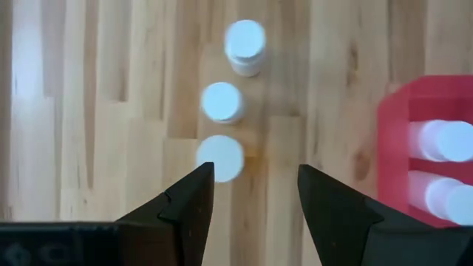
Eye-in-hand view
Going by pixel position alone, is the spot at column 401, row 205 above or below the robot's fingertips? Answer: below
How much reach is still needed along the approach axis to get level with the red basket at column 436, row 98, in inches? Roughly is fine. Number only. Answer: 7
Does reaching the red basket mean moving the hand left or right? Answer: right
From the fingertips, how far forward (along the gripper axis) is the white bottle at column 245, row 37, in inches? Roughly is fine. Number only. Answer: 6
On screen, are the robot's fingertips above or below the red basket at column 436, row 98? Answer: below
